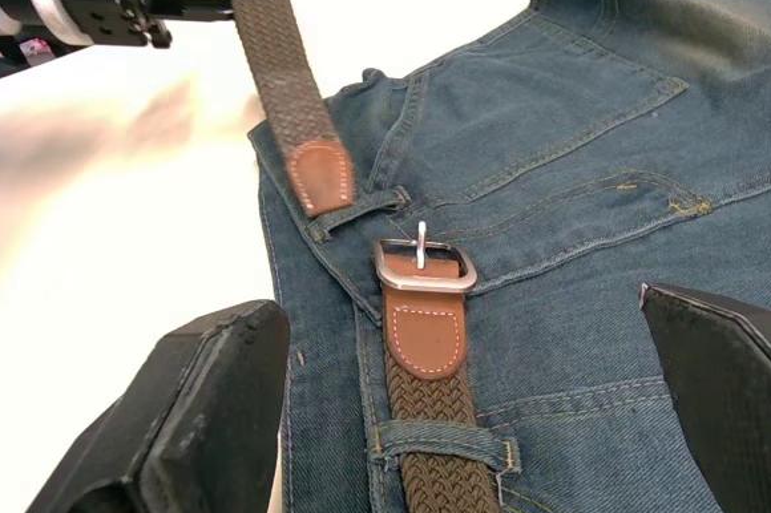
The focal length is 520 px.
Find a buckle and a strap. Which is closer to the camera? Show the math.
Buckle: pixel (399, 282), depth ≈ 19.8 cm
Strap: pixel (319, 164), depth ≈ 24.8 cm
Depths: 19.8 < 24.8
Closer to the camera: buckle
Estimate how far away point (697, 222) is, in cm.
22.3
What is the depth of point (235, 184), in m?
0.297
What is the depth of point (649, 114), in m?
0.290
